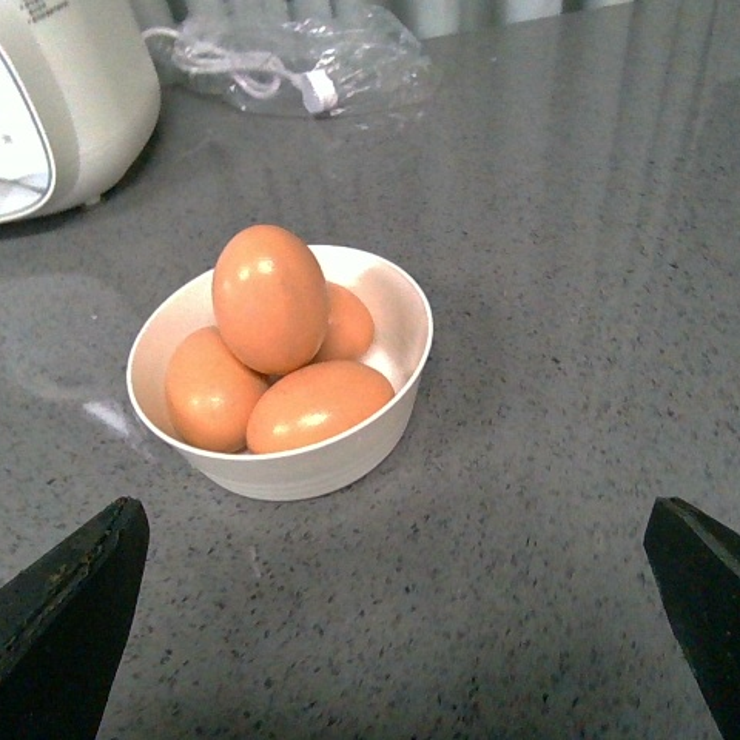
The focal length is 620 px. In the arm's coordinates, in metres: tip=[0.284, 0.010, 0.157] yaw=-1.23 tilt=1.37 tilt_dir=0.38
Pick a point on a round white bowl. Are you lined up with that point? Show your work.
Round white bowl: pixel (289, 455)
Where the gripper would land if lowered vertically: below the picture
Offset right in the picture: about -0.035 m
Offset up in the picture: about 0.068 m
Picture right, in the arm's axes = (cos(yaw), sin(yaw)) = (cos(-1.23), sin(-1.23)) = (0.334, -0.942)
Picture up, in the arm's axes = (-sin(yaw), cos(yaw)) = (0.942, 0.334)
Move = offset right * picture right + offset up * picture up = -0.035 * (0.334, -0.942) + 0.068 * (0.942, 0.334) = (0.052, 0.056) m
New position = tip + move = (0.284, 0.010) + (0.052, 0.056) = (0.336, 0.066) m
Length of the move = sqrt(0.052^2 + 0.056^2) = 0.076 m
Lined up (within 0.02 m)? 0.076 >= 0.02, so no
